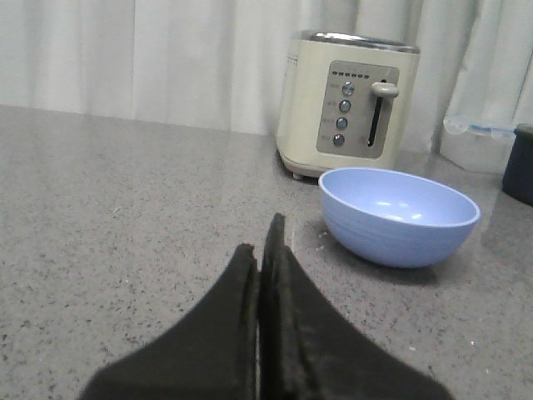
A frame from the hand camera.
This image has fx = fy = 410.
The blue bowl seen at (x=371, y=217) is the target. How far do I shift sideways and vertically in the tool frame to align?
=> It's 8.0cm right and 5.9cm down in the gripper's frame.
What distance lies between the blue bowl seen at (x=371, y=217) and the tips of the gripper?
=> About 20.5cm from the blue bowl seen at (x=371, y=217).
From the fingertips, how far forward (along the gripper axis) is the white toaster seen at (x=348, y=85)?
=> It's 38.9cm.
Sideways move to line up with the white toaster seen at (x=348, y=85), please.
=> Maybe 10.1cm right.
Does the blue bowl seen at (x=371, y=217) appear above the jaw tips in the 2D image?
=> Yes.
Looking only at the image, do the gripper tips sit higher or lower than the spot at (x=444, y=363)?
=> The gripper tips are higher in the image.
